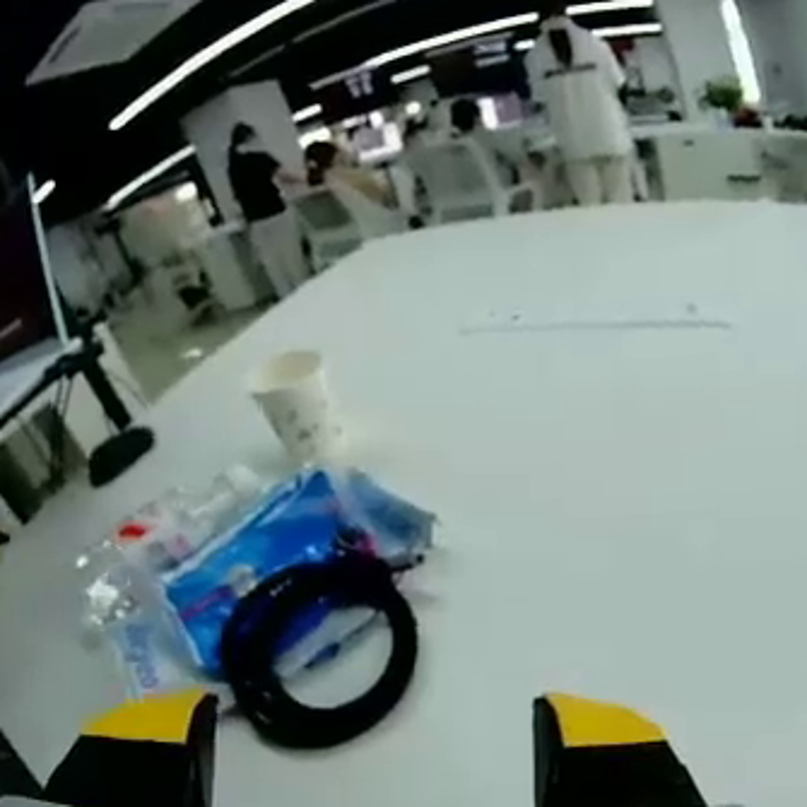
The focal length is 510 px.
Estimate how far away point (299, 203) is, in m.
2.74
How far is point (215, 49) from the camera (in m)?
3.24
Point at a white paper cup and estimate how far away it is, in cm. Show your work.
Pixel: (292, 391)
Edge pixels: (265, 418), (332, 398)
Apparent size = sqrt((332 - 265)**2 + (418 - 398)**2) = 70 px
Actual size ~ 5.5 cm
Distance from the camera = focal length * actual size / apparent size = 510 * 5.5 / 70 = 40.1 cm
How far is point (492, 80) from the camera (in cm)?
247.4
